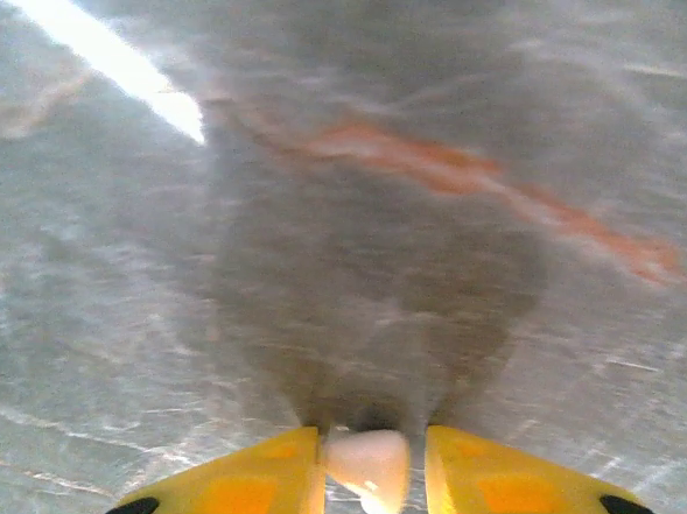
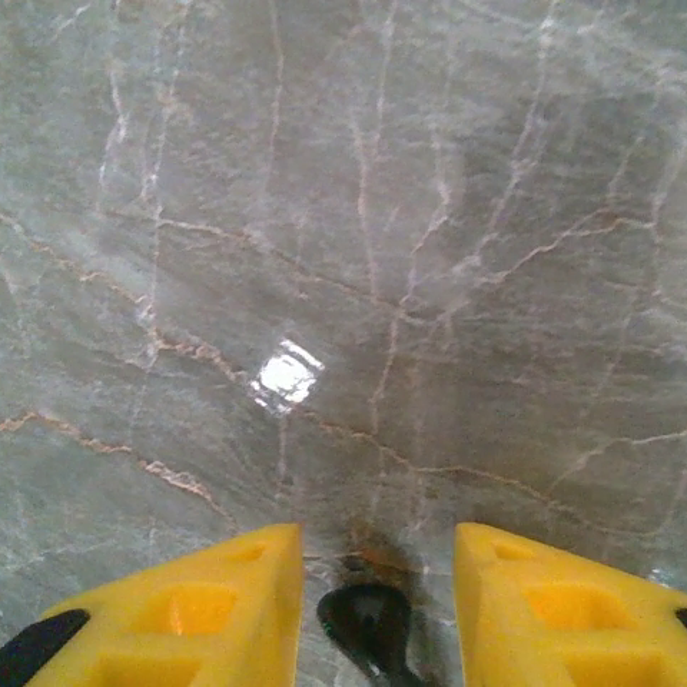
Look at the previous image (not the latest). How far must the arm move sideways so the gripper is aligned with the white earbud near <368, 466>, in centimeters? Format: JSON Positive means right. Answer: {"right_cm": -0.2}
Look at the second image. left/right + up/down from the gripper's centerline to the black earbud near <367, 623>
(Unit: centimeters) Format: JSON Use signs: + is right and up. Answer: {"right_cm": -0.2, "up_cm": -0.5}
